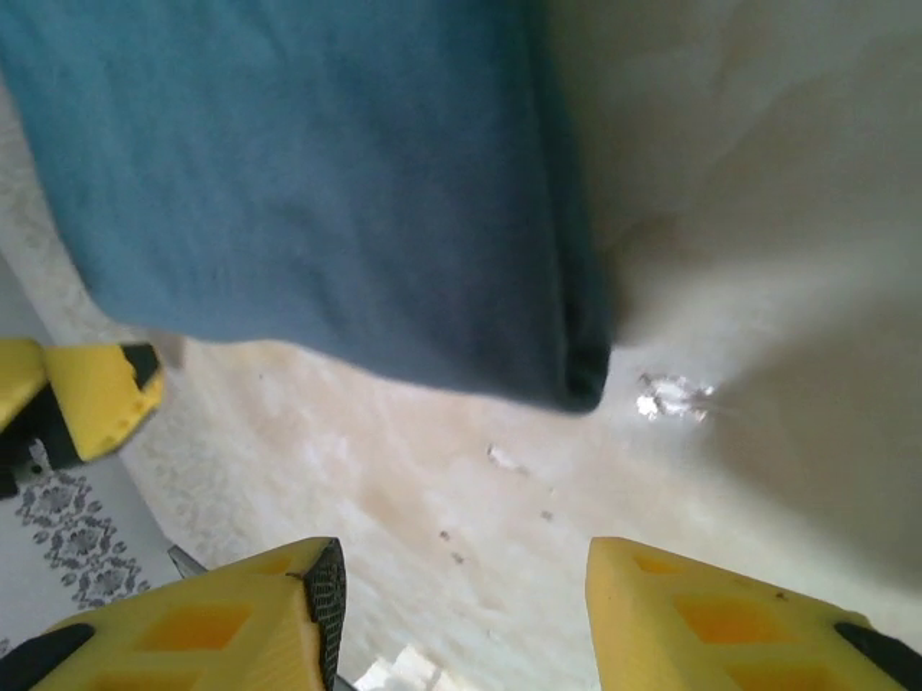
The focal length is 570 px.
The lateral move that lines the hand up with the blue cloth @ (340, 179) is 0.9 inches left.
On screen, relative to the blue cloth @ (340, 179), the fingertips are lower.
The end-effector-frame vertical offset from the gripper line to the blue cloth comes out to 2.2 inches up.
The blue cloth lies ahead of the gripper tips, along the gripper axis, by 1.5 inches.
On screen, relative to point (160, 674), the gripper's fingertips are higher.
